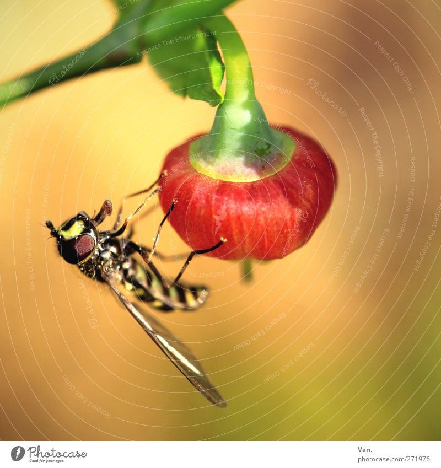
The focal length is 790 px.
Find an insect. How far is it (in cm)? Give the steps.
Location: (136, 278)
Edges: (84, 212), (226, 404)
Size in the image = √((226 − 84)² + (404 − 212)²) = 239 px
Actual size ≈ 1.0 cm
Depth = focal length × actual size ÷ size in the image = 790 × 1.0 ÷ 239 = 3.3 cm
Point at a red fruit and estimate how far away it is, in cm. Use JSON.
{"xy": [250, 203], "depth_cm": 2.9}
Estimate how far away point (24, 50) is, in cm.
3.5
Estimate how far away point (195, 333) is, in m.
0.038
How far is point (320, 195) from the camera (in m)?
0.031
